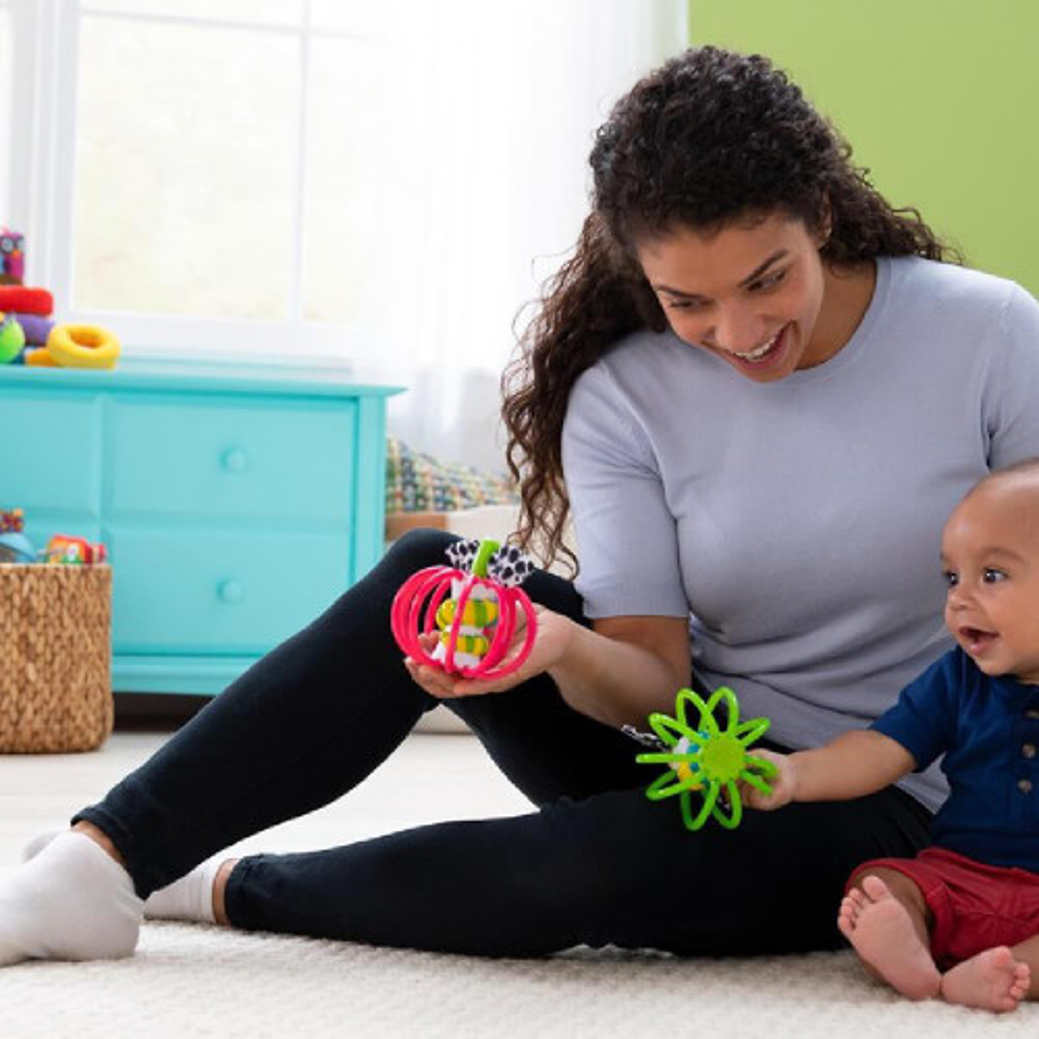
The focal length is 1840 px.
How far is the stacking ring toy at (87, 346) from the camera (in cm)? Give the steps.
Endpoints: (45, 344), (120, 349)
True size ~ 13.5 cm
Apparent size = sqrt((120 - 45)**2 + (349 - 344)**2) = 75 px
Depth = focal length * true size / apparent size = 1840 * 13.5 / 75 = 331.2 cm
